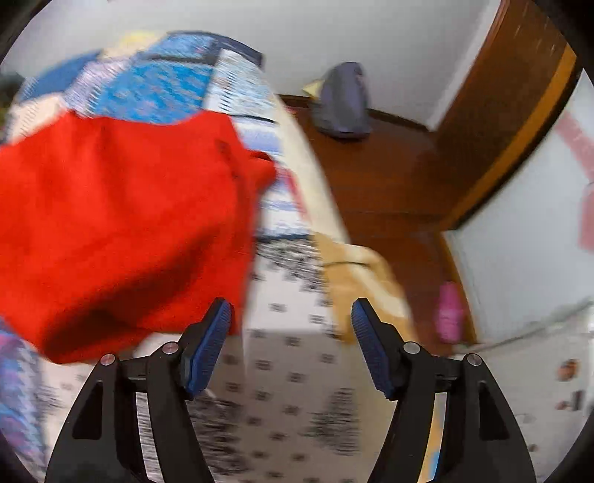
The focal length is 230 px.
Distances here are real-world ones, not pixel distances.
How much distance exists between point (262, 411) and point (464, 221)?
0.984 m

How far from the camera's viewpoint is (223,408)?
0.102 m

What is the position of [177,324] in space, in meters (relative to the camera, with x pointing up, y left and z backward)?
(-0.045, 0.064, -0.114)

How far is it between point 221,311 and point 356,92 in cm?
129.1

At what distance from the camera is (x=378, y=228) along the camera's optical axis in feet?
2.889

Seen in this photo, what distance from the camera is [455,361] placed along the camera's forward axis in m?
0.063

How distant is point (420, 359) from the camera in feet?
0.209

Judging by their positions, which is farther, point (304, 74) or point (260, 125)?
point (304, 74)

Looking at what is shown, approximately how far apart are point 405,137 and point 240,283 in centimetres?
171.0

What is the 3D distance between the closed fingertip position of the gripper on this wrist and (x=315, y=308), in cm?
2.6

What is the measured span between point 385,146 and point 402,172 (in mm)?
232

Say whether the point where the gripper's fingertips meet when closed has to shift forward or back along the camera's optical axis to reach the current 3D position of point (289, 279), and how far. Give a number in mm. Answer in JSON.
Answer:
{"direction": "forward", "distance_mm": 28}

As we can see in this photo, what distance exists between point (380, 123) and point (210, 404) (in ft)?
5.654

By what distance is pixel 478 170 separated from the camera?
1.049 metres

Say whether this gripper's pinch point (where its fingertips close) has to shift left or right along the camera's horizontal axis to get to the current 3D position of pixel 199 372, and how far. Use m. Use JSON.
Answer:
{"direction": "left", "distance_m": 0.033}

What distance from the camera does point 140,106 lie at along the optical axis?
9.69 inches

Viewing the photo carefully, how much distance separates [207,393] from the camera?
10.4cm

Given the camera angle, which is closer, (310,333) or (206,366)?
(206,366)

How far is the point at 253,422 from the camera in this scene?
101mm

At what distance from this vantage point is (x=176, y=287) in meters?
0.120

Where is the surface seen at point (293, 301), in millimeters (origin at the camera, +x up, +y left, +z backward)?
(-37, -2, -148)

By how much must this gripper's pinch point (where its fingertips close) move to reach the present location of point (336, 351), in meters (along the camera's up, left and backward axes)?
(-0.031, -0.029, -0.003)

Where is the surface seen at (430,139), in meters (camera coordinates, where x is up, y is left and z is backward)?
(0.847, -1.130, -1.433)

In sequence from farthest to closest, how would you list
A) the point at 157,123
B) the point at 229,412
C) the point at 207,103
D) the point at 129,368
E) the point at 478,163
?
the point at 478,163 → the point at 207,103 → the point at 157,123 → the point at 229,412 → the point at 129,368

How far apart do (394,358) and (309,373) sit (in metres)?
0.069

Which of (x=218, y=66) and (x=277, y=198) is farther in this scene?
(x=218, y=66)

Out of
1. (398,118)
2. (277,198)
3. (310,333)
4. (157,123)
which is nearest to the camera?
(310,333)
